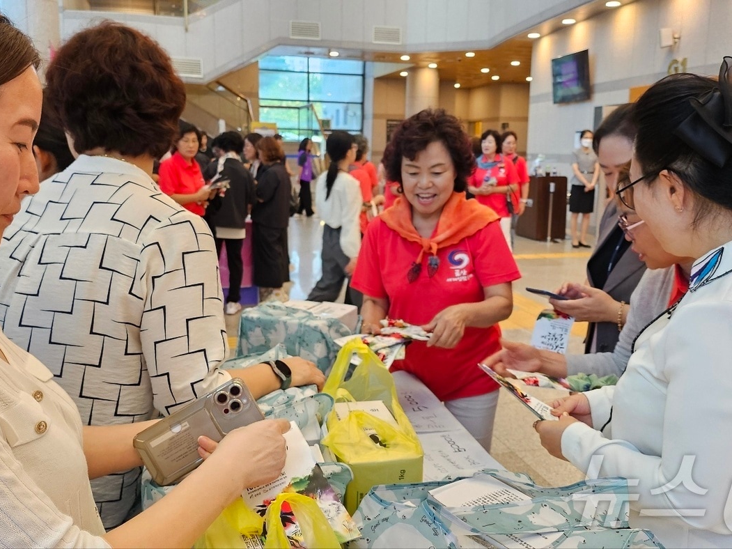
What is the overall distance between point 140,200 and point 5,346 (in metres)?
0.49

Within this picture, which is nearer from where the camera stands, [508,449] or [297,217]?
[508,449]

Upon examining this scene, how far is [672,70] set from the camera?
398 inches

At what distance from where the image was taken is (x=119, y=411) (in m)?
1.42

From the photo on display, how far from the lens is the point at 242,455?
1.06 metres

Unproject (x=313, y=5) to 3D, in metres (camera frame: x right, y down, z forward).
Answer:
(-1.30, -6.67, 15.47)

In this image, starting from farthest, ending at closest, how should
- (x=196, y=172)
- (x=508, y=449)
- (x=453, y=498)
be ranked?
(x=196, y=172), (x=508, y=449), (x=453, y=498)

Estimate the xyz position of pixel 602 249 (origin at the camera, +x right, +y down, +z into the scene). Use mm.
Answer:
(918, -99, 2431)

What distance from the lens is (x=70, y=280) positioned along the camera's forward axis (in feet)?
4.44

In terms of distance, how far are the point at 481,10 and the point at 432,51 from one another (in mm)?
1662

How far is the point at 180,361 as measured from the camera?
1345 millimetres

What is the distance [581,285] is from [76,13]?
40.2 ft

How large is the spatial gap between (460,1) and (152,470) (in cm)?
1589

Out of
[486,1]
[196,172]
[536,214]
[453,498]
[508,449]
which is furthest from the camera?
[486,1]

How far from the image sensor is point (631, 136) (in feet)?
6.77

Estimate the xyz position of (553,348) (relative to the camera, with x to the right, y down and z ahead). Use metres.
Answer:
(0.69, 0.27, 2.29)

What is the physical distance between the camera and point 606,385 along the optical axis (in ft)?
5.82

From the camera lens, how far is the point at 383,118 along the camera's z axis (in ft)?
72.1

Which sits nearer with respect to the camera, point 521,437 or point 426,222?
point 426,222

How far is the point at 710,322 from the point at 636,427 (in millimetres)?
295

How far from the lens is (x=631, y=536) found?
38.5 inches

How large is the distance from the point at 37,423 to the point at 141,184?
718 mm
